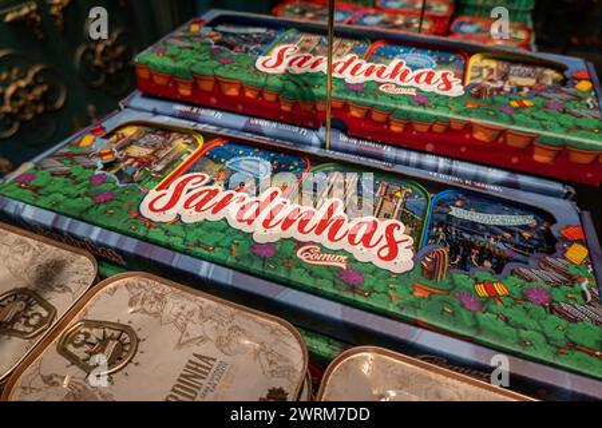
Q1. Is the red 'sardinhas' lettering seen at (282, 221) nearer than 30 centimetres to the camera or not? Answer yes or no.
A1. No

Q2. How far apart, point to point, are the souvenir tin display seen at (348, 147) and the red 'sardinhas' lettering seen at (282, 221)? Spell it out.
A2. Thirteen centimetres

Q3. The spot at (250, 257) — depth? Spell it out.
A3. Thirty-eight centimetres

